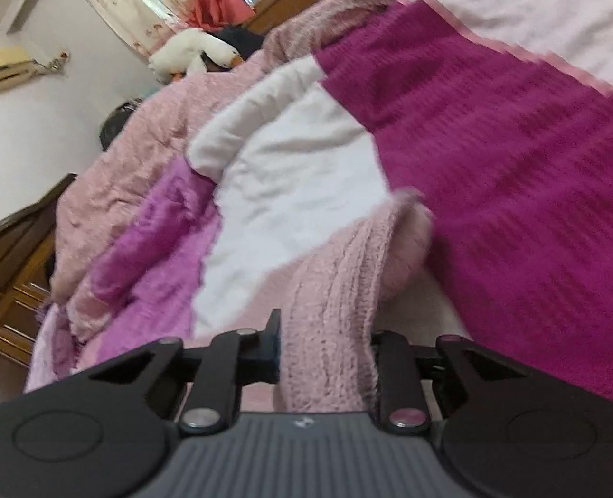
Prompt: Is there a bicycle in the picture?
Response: No, there isn't

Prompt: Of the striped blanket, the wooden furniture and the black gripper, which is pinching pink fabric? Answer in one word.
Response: Gripper

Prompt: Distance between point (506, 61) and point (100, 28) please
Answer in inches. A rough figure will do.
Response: 116 inches

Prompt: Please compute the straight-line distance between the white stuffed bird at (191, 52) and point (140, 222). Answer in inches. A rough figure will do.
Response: 70 inches

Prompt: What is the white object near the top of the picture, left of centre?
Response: A stuffed toy

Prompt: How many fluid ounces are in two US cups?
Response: 16 fluid ounces

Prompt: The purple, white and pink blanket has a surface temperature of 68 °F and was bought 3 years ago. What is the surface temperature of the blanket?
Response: The blanket's surface temperature is 68 °F.

